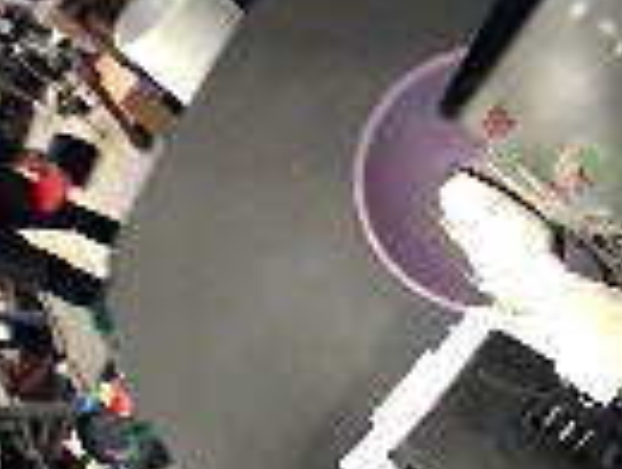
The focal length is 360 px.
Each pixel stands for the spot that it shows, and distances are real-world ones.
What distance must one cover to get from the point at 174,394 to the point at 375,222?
31.8 cm

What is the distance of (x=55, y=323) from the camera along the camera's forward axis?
2260 millimetres

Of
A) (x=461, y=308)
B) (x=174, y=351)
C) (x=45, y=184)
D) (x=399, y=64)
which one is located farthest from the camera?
(x=45, y=184)

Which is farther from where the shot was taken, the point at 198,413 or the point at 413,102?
the point at 198,413

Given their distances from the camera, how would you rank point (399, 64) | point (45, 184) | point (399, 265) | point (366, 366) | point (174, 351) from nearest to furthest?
1. point (399, 265)
2. point (366, 366)
3. point (399, 64)
4. point (174, 351)
5. point (45, 184)

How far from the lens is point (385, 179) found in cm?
25.1

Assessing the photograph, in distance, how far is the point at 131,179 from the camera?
2080 millimetres

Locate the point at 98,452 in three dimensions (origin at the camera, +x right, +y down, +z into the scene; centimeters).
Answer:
(-84.9, 84.7, 114.3)

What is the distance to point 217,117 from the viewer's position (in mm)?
458

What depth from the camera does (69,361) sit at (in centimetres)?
207.3

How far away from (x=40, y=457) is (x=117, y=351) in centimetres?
289.3

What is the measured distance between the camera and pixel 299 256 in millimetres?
351

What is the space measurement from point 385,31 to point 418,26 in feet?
0.120

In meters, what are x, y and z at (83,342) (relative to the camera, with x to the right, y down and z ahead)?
(-1.479, 0.667, 2.040)

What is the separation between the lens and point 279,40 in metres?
0.440

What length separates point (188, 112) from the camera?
49.3 centimetres

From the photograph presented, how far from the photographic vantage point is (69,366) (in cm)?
205.6

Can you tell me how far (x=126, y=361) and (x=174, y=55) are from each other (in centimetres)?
72.7

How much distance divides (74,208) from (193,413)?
47.55 inches

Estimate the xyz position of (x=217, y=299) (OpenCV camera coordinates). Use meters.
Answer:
(-0.102, 0.069, 0.386)

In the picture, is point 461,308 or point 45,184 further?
point 45,184

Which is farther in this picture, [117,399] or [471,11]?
[117,399]

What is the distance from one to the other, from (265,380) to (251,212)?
6.95 inches
